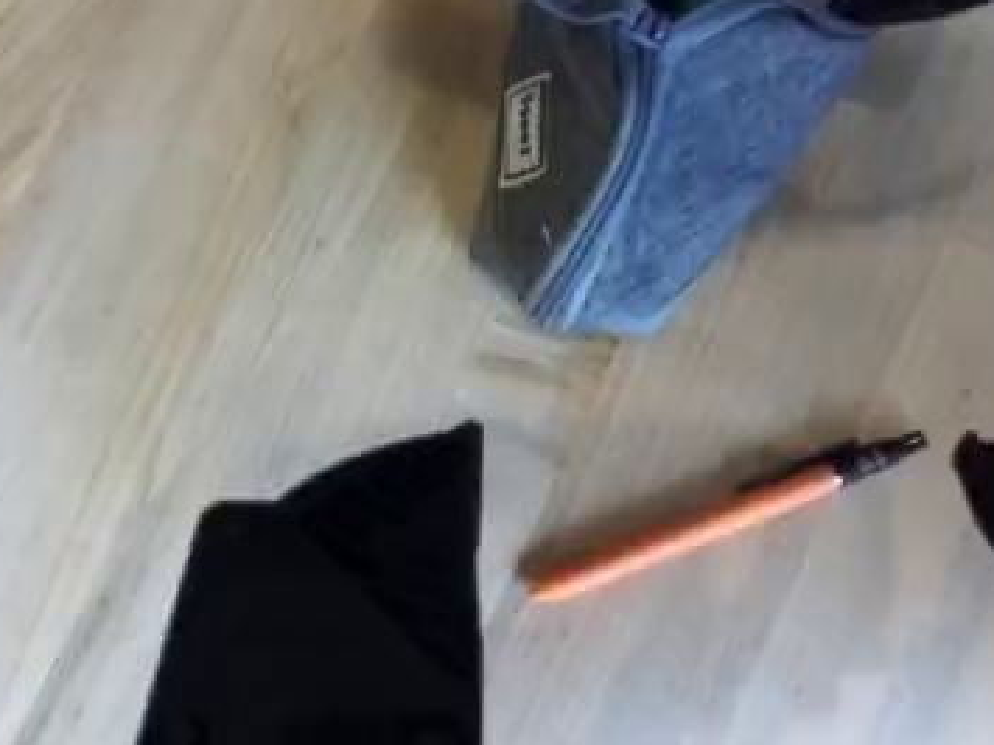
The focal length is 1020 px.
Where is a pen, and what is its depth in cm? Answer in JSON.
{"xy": [723, 519], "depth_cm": 36.1}
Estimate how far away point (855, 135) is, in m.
0.38
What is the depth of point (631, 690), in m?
0.36
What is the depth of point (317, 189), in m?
0.39
